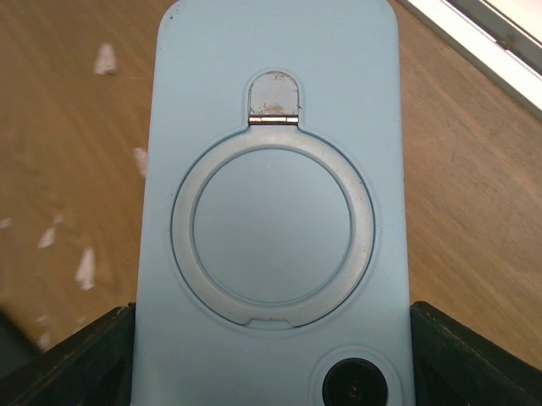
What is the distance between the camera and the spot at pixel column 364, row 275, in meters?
0.084 meters
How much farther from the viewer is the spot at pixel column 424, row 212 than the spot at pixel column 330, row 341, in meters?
0.056 meters
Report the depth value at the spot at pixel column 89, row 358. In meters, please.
0.073 meters
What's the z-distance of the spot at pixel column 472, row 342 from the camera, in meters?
0.070 meters
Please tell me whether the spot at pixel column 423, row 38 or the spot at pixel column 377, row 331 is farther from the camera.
the spot at pixel column 423, row 38
